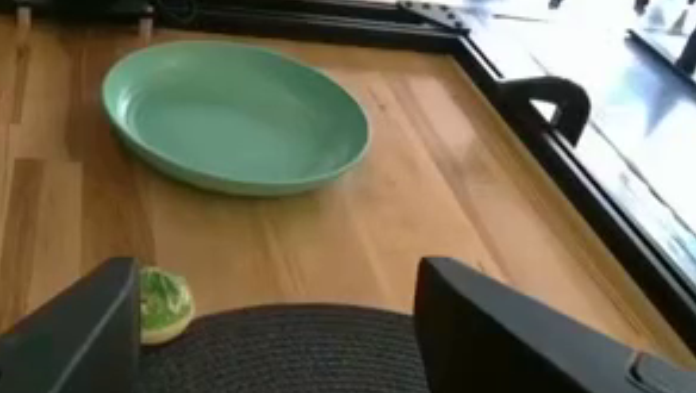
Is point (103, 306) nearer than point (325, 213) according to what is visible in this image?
Yes

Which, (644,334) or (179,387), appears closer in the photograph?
(179,387)

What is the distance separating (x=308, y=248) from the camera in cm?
49.3

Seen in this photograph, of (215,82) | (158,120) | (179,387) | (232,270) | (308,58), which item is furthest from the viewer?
(308,58)

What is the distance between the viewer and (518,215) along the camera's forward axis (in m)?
0.587

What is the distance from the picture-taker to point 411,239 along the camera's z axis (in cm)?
53.1

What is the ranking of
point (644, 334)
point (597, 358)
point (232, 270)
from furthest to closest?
point (644, 334)
point (232, 270)
point (597, 358)

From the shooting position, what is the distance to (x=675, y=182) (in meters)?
2.611

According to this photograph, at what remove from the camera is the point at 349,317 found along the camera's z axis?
0.449m

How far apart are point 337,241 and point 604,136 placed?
2424 mm

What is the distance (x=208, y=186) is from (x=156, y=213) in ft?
0.127

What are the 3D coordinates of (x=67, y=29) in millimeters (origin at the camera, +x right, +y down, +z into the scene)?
(-245, -146, 651)

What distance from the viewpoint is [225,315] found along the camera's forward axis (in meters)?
0.424

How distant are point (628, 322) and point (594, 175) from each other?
0.492ft

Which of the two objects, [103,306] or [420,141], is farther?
[420,141]

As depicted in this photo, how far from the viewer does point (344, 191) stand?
0.556 m

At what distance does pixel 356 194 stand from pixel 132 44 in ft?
0.833

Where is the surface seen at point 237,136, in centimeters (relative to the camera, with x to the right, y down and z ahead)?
(-8.3, -4.4, 57.4)

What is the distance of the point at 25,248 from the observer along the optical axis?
425mm

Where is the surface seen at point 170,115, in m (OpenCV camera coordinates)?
(-0.134, -0.061, 0.574)

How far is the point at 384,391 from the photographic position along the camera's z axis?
1.356ft

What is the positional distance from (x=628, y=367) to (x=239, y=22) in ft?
2.222

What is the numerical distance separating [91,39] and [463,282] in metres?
0.616
